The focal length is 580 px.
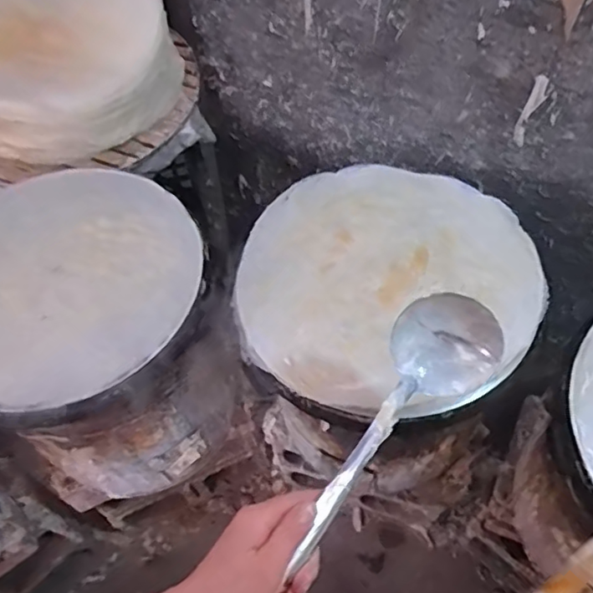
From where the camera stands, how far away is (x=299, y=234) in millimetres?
814

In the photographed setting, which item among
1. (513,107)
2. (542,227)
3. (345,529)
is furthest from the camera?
(345,529)

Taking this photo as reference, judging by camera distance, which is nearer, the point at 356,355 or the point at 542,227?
the point at 356,355

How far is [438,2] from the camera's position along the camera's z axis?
79.5 centimetres

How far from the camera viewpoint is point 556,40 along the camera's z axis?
744mm

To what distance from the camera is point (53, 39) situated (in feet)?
3.71

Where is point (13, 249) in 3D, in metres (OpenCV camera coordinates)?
(-0.381, -0.062, 0.785)

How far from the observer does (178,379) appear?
2.629ft

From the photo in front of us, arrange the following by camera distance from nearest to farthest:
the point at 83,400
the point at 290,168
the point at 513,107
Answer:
the point at 83,400 < the point at 513,107 < the point at 290,168

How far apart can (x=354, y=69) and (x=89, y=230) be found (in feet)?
1.58

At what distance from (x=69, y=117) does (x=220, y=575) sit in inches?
31.05

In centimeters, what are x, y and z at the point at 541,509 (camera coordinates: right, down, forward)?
(36.2, 31.6, 83.8)

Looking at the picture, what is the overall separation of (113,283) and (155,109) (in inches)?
18.16

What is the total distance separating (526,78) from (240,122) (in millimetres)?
559

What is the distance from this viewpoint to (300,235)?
2.670 ft

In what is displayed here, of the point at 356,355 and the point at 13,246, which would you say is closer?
the point at 356,355

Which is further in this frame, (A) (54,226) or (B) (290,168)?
(B) (290,168)

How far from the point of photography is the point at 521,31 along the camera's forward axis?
75.8 cm

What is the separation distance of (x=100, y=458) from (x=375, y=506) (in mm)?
873

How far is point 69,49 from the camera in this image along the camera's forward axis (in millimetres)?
1159

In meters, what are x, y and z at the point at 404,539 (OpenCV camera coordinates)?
(0.277, 0.623, 1.450)

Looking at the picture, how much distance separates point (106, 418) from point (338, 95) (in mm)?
634

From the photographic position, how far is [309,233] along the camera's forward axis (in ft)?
2.68
